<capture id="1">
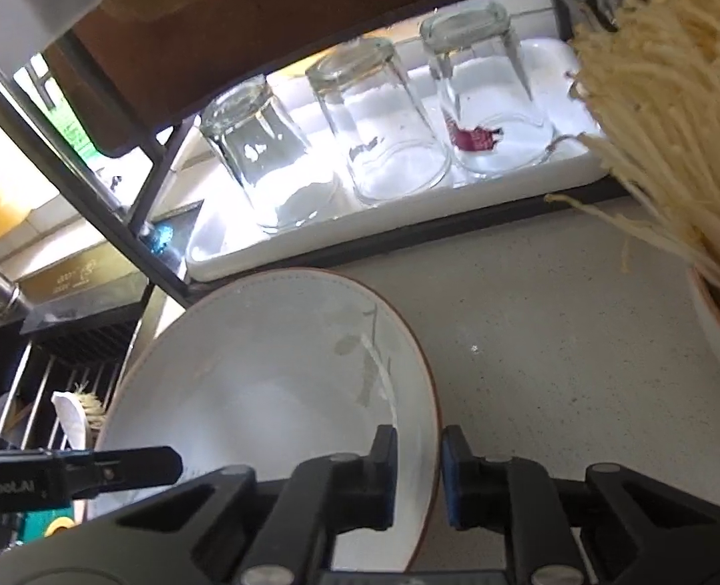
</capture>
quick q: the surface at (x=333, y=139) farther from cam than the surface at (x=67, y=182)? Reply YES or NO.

YES

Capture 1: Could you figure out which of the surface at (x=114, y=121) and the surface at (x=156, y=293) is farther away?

the surface at (x=156, y=293)

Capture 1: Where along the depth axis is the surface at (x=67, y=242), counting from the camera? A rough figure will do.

51 centimeters

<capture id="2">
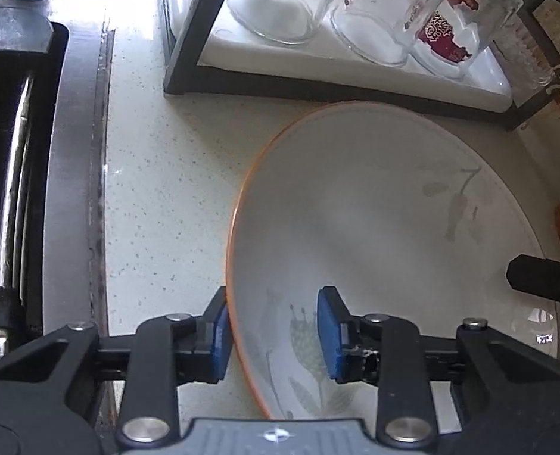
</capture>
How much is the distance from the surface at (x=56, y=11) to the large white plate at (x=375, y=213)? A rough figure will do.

20 centimeters

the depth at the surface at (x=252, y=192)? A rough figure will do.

16 centimeters

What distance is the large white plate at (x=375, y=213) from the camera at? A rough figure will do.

21 centimeters

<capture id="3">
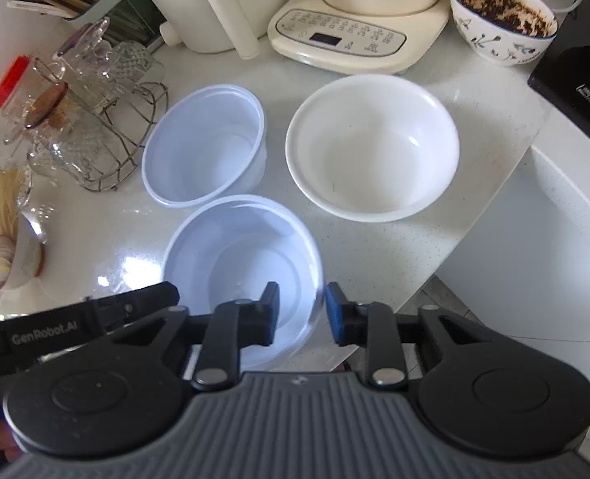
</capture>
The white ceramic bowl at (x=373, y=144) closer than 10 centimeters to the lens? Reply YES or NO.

NO

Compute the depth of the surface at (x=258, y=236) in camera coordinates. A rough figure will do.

19 centimeters

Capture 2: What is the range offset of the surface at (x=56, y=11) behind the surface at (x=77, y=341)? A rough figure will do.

11 centimeters

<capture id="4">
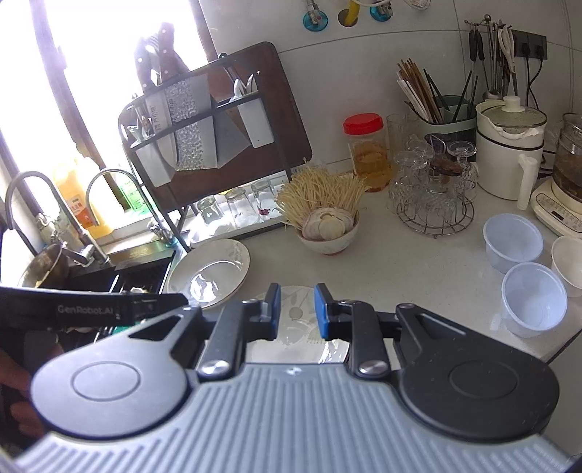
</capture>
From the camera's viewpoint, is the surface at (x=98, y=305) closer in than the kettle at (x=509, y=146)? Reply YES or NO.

YES

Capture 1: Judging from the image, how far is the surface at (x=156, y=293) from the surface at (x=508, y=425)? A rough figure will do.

28 centimeters

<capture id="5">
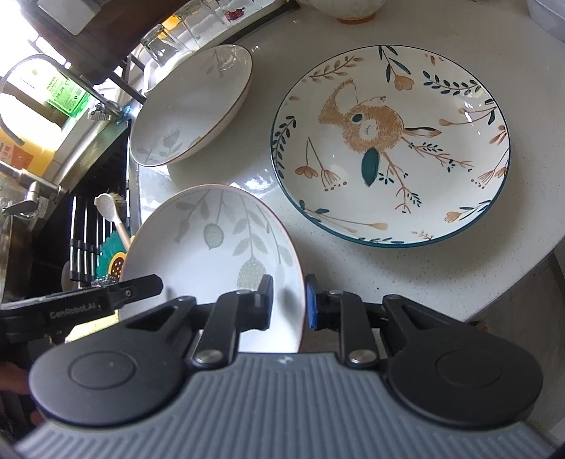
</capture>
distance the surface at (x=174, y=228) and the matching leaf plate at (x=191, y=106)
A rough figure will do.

19 centimeters

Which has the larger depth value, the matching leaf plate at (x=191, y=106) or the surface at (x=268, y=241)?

the matching leaf plate at (x=191, y=106)

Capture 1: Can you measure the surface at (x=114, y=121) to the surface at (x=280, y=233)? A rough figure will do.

15 centimeters

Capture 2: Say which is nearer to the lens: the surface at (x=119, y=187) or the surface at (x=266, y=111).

the surface at (x=119, y=187)

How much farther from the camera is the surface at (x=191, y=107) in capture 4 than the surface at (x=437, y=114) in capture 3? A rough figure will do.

25 centimeters

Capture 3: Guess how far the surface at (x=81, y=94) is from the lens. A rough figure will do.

24 centimeters

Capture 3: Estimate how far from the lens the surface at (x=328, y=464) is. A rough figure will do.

4 centimeters

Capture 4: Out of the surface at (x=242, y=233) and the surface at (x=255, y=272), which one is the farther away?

the surface at (x=242, y=233)

